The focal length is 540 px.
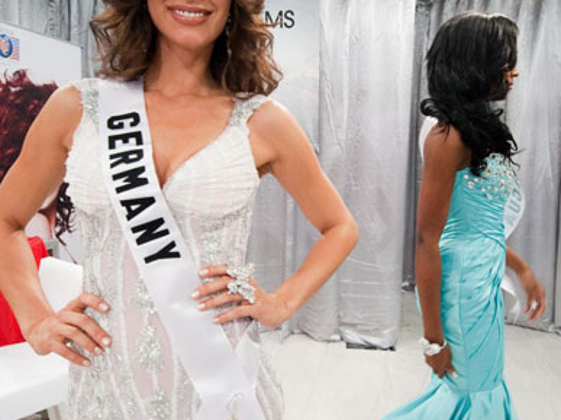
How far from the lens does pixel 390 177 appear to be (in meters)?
3.36

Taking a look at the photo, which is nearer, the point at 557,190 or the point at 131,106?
the point at 131,106

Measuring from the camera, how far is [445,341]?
59.1 inches

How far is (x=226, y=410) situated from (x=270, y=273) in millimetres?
2781

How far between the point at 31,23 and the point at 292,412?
292 centimetres

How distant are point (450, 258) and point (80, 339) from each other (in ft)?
3.27

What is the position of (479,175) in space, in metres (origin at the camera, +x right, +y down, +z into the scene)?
(0.54, -0.09, 1.42)

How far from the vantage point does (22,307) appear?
37.3 inches

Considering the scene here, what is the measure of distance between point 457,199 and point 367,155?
1955 millimetres

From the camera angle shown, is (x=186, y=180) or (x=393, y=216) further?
(x=393, y=216)

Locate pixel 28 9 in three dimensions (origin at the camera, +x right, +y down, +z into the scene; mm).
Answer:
(-1590, -1276, 3607)

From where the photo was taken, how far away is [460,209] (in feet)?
4.80

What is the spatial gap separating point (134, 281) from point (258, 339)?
0.26 meters

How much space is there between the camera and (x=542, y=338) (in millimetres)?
3547

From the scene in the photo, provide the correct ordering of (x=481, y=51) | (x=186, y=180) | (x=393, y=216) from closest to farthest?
1. (x=186, y=180)
2. (x=481, y=51)
3. (x=393, y=216)

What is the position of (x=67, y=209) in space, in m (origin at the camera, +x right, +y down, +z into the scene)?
(-1.27, 0.00, 3.38)

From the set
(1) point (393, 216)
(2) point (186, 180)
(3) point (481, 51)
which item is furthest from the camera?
(1) point (393, 216)

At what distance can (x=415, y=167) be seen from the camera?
483 centimetres

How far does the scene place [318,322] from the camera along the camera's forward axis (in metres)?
3.59

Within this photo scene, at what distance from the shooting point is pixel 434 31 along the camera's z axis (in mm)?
4458

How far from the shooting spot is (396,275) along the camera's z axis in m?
3.43

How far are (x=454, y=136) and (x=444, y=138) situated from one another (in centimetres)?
3

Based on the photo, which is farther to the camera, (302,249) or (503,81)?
(302,249)
